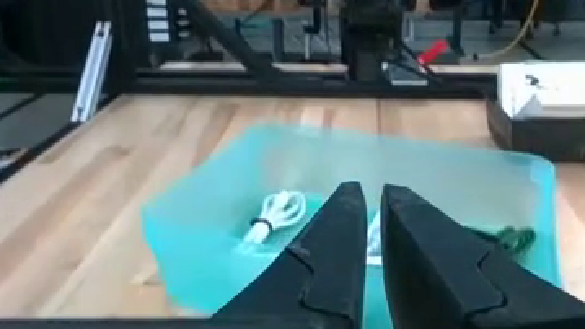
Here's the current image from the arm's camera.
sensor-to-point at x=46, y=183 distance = 542 mm
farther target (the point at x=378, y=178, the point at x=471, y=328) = the point at x=378, y=178
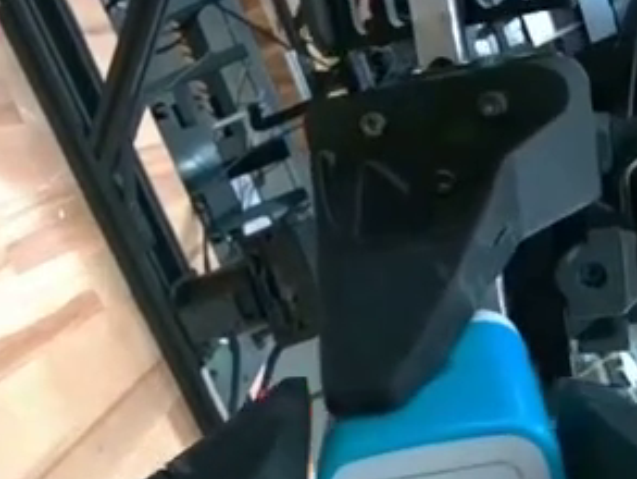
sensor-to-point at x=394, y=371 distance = 96 mm
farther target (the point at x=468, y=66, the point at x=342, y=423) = the point at x=468, y=66
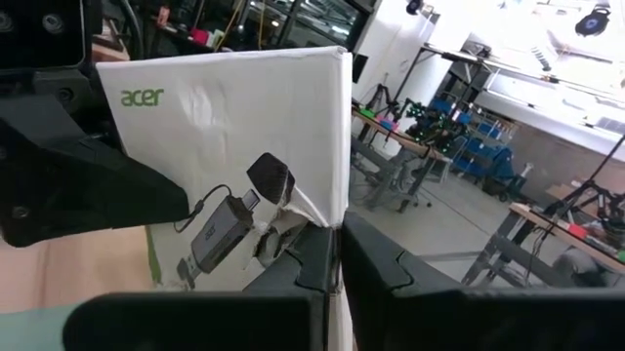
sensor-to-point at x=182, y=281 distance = 117 mm
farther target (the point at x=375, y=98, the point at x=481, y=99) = the point at x=481, y=99
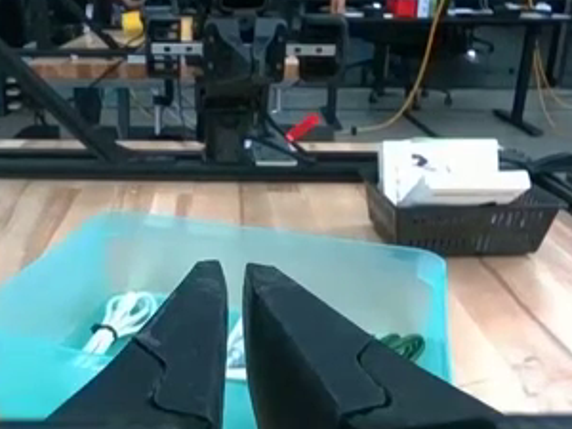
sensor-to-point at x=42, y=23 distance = 1769 mm
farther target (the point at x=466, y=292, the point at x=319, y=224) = the point at x=319, y=224
